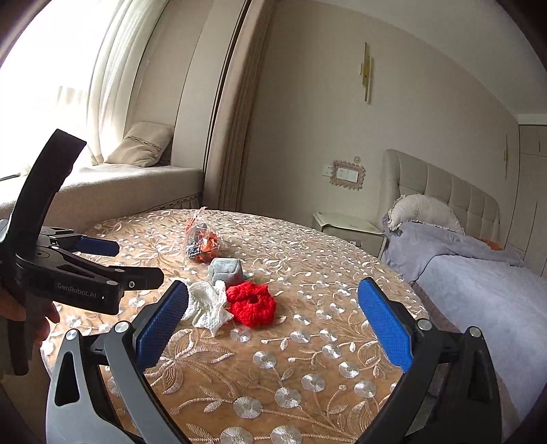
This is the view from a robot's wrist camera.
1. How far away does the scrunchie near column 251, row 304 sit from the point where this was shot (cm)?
25.2 centimetres
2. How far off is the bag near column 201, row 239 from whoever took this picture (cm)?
37.6 centimetres
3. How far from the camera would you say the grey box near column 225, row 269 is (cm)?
30.5 centimetres
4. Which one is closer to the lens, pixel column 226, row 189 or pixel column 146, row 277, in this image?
pixel column 146, row 277
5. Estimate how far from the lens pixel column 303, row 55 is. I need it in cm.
128.1 centimetres
